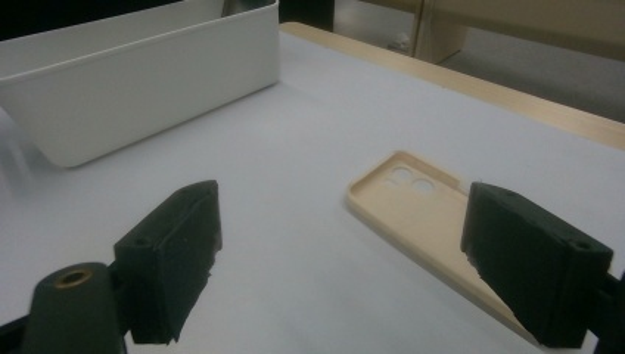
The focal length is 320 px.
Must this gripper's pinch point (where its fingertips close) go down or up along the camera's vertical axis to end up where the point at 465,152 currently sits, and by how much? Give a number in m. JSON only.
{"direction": "up", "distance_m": 0.029}

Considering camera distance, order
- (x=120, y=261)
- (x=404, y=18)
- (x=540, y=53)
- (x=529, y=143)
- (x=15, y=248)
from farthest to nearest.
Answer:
(x=404, y=18) → (x=540, y=53) → (x=529, y=143) → (x=15, y=248) → (x=120, y=261)

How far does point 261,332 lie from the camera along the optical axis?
0.613ft

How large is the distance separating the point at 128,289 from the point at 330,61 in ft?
1.446

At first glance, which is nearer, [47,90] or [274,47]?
[47,90]

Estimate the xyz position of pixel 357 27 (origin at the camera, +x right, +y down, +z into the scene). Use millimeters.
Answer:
(355, -1168, 2492)

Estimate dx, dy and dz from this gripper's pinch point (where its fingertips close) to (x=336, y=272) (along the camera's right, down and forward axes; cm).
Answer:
(0.8, 5.7, 10.2)

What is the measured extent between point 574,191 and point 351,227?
0.186 meters

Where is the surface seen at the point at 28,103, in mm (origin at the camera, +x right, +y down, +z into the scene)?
(-225, -58, 253)

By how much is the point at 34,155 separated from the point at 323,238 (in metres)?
0.306

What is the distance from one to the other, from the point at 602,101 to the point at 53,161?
85.54 inches

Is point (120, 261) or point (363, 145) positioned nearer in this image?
point (120, 261)

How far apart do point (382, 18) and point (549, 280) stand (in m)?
2.931

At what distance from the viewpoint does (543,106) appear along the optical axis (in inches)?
15.27

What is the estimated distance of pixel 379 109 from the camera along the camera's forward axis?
0.359 meters

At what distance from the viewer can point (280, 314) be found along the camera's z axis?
19.4 centimetres

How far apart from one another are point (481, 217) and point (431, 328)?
0.126 m

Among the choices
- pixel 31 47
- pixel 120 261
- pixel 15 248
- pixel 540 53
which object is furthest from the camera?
pixel 540 53

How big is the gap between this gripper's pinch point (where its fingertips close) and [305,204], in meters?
0.148

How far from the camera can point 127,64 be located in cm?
28.1

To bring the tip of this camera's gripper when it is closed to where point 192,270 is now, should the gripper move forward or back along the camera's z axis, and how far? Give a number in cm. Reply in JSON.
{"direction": "back", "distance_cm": 3.6}

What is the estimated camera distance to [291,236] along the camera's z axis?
0.775 ft

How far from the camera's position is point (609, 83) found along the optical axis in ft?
5.647

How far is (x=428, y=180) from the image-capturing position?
0.273 m

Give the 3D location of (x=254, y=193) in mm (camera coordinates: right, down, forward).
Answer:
(-48, 14, 270)

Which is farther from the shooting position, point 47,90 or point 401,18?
point 401,18

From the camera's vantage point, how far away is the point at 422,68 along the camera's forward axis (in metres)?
0.477
